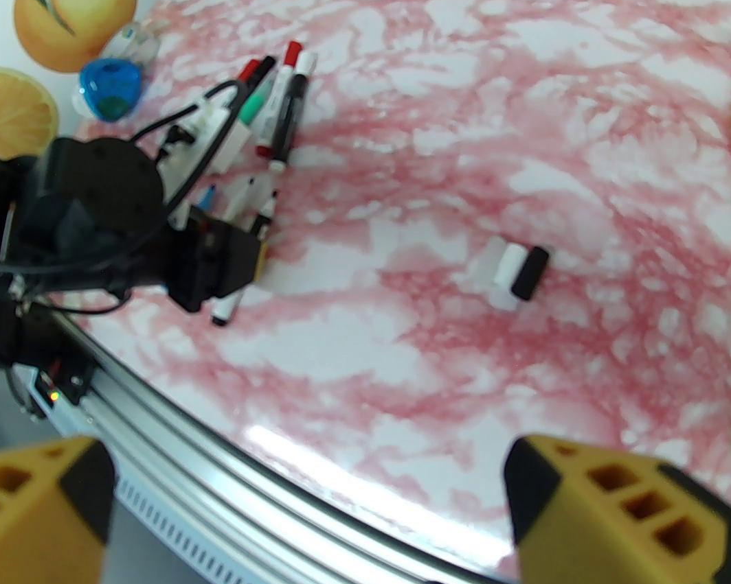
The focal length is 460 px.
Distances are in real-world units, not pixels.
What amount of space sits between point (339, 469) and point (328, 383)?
0.07 m

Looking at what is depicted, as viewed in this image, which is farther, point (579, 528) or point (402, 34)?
point (402, 34)

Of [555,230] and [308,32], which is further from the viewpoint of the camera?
[308,32]

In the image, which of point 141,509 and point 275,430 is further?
point 141,509

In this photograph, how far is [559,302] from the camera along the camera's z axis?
0.989 ft

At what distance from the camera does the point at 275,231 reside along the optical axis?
1.324 ft

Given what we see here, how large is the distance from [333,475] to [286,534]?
0.230 ft

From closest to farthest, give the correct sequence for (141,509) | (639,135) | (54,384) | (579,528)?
(579,528)
(639,135)
(141,509)
(54,384)

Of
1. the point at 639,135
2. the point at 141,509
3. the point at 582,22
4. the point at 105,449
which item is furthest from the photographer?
the point at 141,509

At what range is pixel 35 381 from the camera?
0.49 m

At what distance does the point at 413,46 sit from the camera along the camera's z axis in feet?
1.31

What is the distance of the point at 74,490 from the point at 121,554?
1.441 ft

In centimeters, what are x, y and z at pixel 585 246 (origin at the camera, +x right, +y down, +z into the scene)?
(16.1, -2.9, 30.2)

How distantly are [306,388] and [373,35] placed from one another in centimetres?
35.1

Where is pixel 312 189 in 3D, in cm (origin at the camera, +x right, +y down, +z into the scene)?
(-4.6, -9.1, 40.0)

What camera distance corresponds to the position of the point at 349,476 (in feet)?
1.07

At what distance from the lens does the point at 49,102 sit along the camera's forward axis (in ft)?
2.02

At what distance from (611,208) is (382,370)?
21.0cm

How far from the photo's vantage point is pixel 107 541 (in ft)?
0.27

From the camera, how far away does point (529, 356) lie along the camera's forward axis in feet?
0.99

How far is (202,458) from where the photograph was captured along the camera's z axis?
1.227ft

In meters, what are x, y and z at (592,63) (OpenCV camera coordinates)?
(0.209, -0.193, 0.327)

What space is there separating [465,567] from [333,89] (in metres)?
0.44
